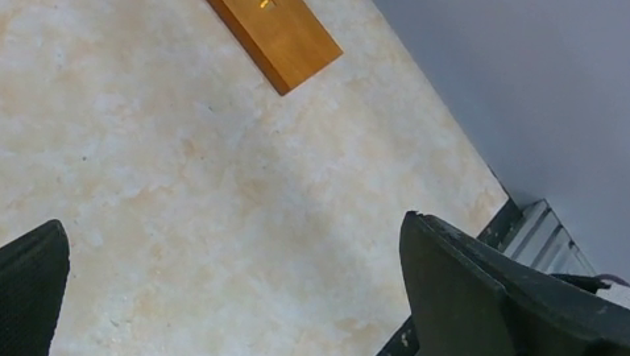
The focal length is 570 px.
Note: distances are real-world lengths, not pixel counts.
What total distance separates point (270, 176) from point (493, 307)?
504 millimetres

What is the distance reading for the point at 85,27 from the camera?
0.525m

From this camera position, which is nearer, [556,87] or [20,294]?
[20,294]

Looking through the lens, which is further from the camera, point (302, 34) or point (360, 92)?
point (360, 92)

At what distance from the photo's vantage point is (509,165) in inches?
36.07

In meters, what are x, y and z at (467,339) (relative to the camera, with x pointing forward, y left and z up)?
(0.114, -0.028, -0.031)

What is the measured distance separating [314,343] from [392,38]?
0.474 metres

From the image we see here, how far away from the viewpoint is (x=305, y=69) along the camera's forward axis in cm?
66.9

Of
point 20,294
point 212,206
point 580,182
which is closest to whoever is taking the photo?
point 20,294

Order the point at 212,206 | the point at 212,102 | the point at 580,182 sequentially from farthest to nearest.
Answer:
the point at 580,182
the point at 212,102
the point at 212,206

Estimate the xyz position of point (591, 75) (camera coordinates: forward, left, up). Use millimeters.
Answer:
(801, -363, 137)

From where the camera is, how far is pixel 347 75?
0.743 m

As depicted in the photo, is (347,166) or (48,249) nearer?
(48,249)

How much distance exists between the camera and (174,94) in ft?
1.842

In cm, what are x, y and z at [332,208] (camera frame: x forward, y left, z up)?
(63.7, -1.7, -3.4)

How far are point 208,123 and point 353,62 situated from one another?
26.4cm

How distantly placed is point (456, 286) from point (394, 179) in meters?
0.607

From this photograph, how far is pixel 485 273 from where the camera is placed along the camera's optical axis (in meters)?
0.109

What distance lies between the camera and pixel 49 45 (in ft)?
1.620

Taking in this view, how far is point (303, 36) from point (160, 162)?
265 mm

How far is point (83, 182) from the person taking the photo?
467 millimetres

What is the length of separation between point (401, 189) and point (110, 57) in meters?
0.382

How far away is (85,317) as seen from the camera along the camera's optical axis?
428 mm
